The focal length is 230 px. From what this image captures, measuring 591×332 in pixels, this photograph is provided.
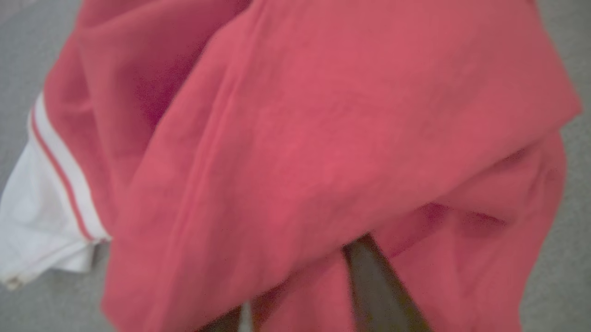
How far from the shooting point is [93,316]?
10.6 cm

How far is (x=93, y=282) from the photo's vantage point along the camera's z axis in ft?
0.358

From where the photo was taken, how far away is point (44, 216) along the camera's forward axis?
95 mm

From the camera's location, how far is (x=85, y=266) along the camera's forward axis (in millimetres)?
106

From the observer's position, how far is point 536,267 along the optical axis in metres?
0.093

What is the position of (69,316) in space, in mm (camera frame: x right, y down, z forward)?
(-116, 72, 108)

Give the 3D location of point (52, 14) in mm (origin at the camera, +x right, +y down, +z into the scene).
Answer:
(-176, -118, 149)

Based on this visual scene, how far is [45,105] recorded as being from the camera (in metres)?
0.083

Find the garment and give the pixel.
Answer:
(323, 115)

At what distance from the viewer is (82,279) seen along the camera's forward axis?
11.0 cm

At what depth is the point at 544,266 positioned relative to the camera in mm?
92
